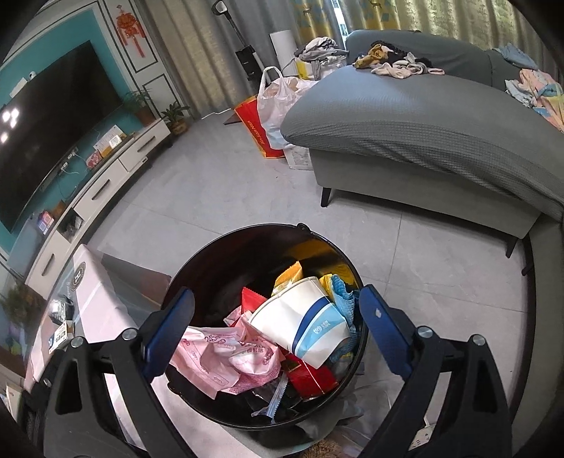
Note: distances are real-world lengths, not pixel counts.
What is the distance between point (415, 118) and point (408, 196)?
26.3 cm

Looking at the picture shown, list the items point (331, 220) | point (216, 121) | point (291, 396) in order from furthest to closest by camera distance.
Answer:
point (216, 121), point (331, 220), point (291, 396)

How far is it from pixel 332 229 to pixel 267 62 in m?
1.55

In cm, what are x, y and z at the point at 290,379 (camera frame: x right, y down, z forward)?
(1.2, 18.0, 21.3)

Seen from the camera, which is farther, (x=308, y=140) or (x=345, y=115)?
(x=308, y=140)

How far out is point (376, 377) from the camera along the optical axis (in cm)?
41.4

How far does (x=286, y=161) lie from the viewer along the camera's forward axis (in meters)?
1.08

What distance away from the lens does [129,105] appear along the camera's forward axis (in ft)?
5.02

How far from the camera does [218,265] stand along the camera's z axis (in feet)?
0.89

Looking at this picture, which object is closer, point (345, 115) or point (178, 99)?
point (345, 115)

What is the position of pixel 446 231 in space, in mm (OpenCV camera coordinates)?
(563, 11, 579)

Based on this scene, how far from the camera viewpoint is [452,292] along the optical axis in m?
0.46

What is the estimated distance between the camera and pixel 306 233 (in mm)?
225

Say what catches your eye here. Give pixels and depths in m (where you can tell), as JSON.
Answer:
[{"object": "red bag", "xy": [257, 130]}, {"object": "white paper cup", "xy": [300, 321], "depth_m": 0.193}, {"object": "red packet", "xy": [310, 377], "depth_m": 0.192}, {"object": "white plastic bag", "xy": [279, 99], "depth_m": 0.714}, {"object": "blue crumpled scrap", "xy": [344, 296], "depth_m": 0.194}, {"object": "grey sofa", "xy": [423, 134], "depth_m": 0.352}]

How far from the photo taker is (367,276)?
0.59 meters

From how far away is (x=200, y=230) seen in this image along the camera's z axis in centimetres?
94.3

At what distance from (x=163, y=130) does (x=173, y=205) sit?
3.813 feet

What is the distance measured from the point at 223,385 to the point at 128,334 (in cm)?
14.8
